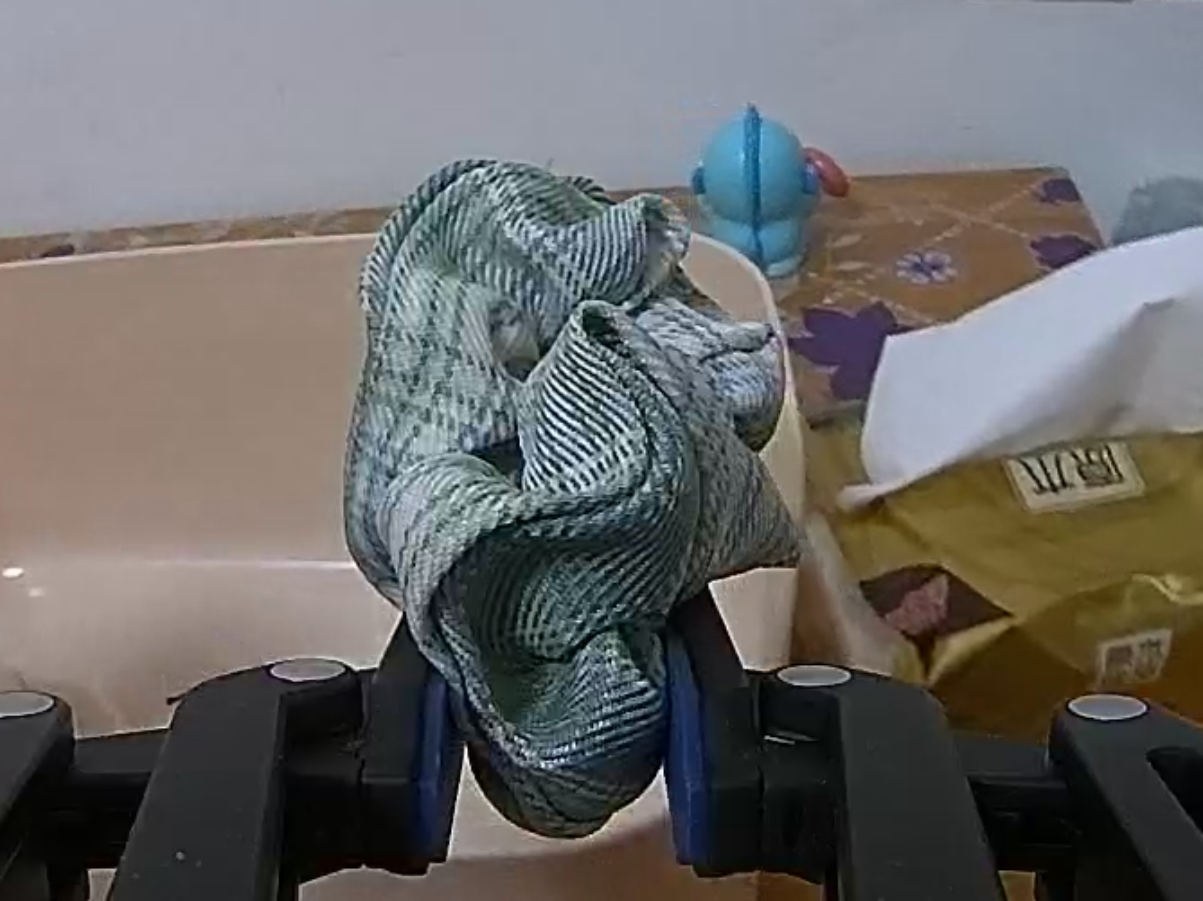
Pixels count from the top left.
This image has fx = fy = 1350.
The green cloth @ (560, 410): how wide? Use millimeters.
about 43 mm
